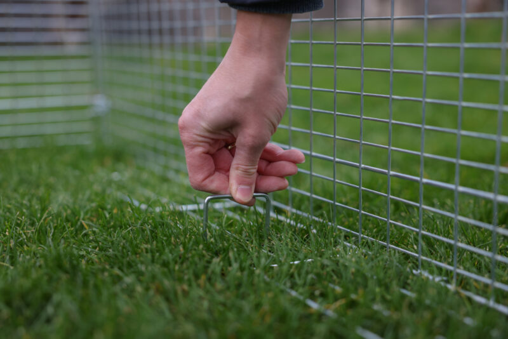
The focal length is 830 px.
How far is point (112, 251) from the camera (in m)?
0.716
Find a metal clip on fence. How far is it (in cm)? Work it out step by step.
Pixel: (231, 198)
Endpoints: (202, 211), (270, 207)
Apparent span = sqrt((270 - 202)^2 + (211 - 207)^2) = 68 px
Physical span: about 6.0 cm
Distance = focal length * physical span / apparent span = 830 * 6.0 / 68 = 73.2 cm
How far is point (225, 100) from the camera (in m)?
0.657
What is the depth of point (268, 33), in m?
0.649
